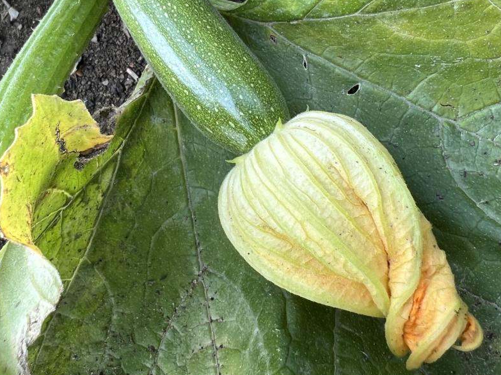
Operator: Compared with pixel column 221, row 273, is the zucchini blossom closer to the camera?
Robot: yes
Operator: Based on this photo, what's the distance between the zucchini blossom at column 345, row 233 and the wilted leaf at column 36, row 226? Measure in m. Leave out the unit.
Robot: 0.120
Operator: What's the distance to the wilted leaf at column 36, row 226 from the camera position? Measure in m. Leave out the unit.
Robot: 0.402
